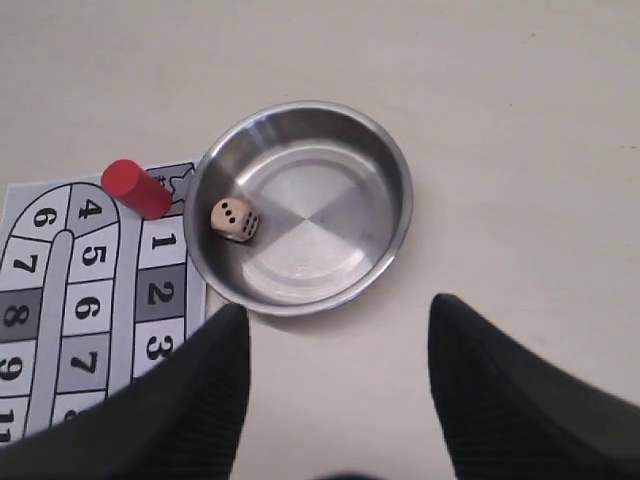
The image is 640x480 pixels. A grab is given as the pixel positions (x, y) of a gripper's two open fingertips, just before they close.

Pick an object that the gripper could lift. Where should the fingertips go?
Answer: [[118, 217], [162, 169]]

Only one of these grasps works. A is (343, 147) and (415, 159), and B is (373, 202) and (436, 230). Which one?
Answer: B

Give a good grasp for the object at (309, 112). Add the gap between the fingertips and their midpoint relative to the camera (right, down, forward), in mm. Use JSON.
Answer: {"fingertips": [[342, 162], [375, 114]], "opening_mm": 53, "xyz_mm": [34, -69, 416]}

